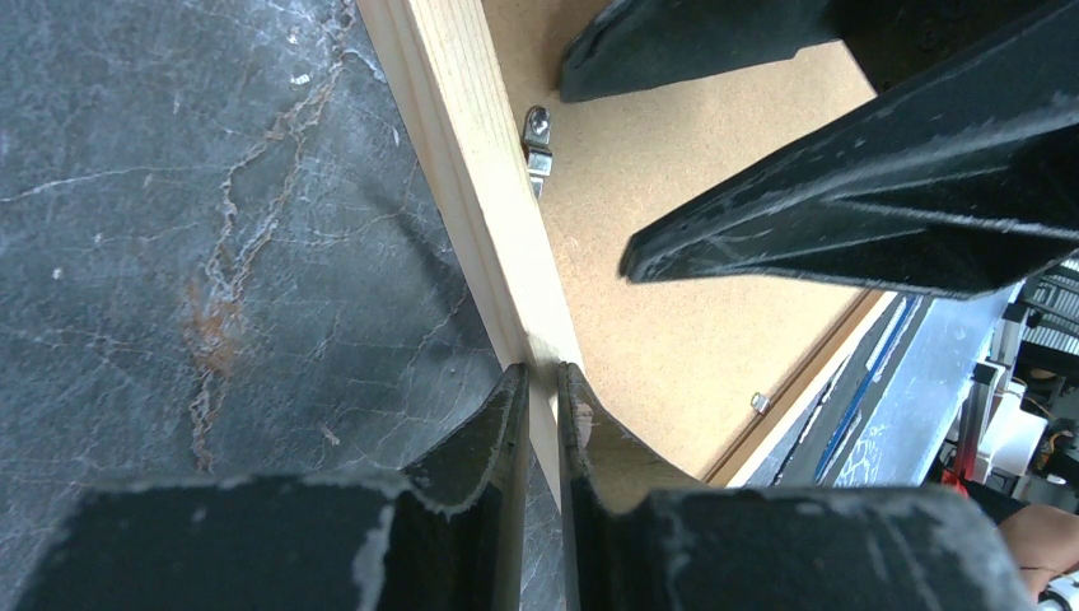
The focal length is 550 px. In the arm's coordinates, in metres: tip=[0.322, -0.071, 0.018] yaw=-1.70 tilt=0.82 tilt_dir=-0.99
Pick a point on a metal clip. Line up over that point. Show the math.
Metal clip: pixel (537, 120)
Spot straight below the gripper: (506, 355)
Error right in the image ≈ 0.007 m
Error up in the image ≈ 0.064 m
Image right, in the arm's axes = (cos(yaw), sin(yaw)) = (cos(-1.70), sin(-1.70)) = (-0.129, -0.992)
Image up, in the arm's axes = (-sin(yaw), cos(yaw)) = (0.992, -0.129)
Move = error right × image right + error up × image up = 0.007 × (-0.129, -0.992) + 0.064 × (0.992, -0.129) = (0.063, -0.015) m
New position = tip + move = (0.322, -0.071) + (0.063, -0.015) = (0.385, -0.086) m
Length of the move = √(0.063² + (-0.015)²) = 0.065 m
Lined up already (within 0.02 m)? 0.065 ≥ 0.02, so no
